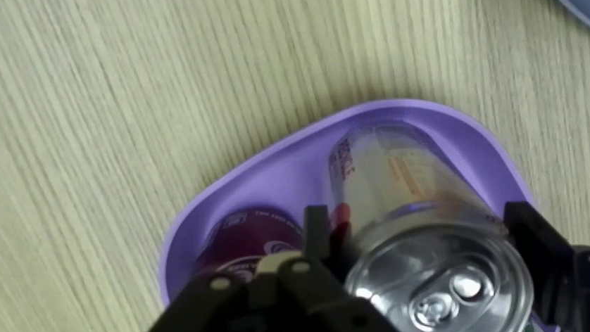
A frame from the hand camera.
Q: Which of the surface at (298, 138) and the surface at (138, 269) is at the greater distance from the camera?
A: The surface at (138, 269)
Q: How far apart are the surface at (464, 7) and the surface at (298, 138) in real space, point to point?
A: 9.7 cm
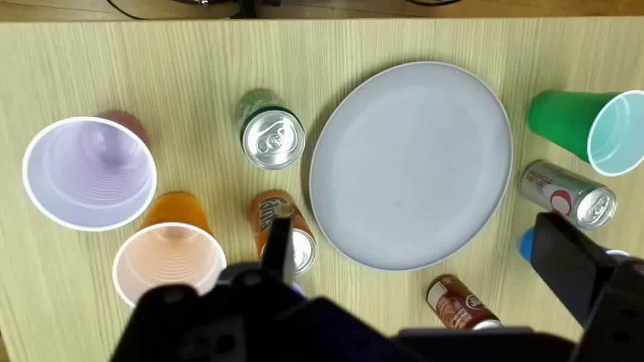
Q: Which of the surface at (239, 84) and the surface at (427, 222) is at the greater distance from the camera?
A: The surface at (427, 222)
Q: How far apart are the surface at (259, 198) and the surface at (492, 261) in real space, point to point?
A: 34.9 cm
